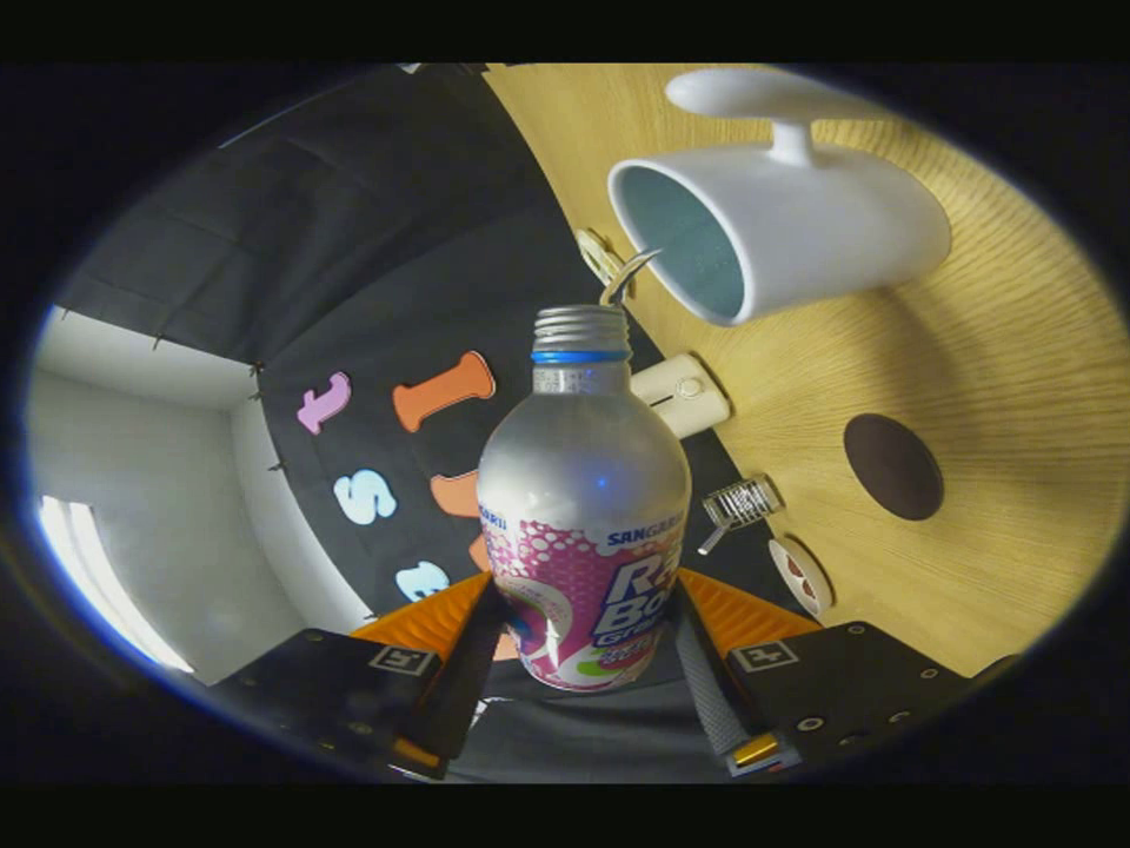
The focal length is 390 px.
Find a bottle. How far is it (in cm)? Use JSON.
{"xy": [586, 487], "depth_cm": 9.1}
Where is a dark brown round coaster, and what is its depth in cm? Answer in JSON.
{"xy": [895, 466], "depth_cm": 17.3}
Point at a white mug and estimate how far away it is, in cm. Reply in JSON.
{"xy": [795, 222], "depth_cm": 7.0}
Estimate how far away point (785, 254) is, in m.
0.075
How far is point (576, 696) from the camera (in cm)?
88.6
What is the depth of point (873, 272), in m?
0.081
